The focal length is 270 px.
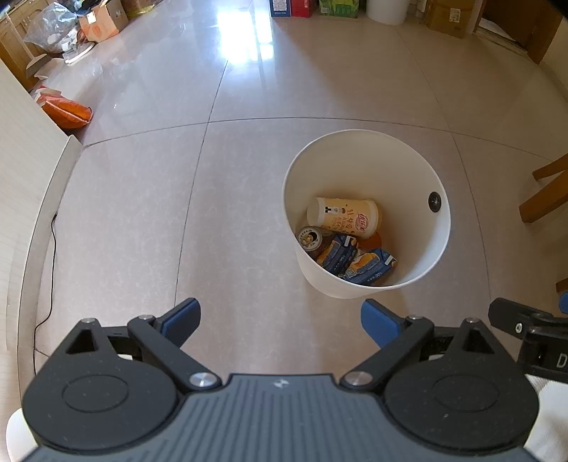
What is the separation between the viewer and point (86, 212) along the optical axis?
655mm

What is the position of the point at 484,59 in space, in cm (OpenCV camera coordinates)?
(103.9, -95.1, 87.2)

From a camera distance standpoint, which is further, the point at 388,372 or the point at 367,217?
the point at 367,217

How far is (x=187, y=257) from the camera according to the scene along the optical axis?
58.0cm

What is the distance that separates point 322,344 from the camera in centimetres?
49.3

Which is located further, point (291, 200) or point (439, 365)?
point (291, 200)

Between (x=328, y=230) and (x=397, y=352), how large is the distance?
1.397 ft

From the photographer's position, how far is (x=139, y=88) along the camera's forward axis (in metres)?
0.845

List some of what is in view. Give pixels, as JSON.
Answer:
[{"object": "black cable", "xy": [52, 277]}]

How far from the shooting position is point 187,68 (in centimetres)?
85.8

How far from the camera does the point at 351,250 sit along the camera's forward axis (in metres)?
0.492

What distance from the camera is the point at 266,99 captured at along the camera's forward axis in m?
0.751

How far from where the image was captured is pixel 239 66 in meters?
0.832

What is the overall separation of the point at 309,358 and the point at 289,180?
34.2 centimetres

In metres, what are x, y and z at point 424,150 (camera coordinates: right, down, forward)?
(0.381, -0.246, 0.652)

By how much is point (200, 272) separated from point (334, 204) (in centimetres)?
32.2

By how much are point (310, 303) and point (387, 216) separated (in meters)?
0.231

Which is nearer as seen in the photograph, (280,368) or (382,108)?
(280,368)
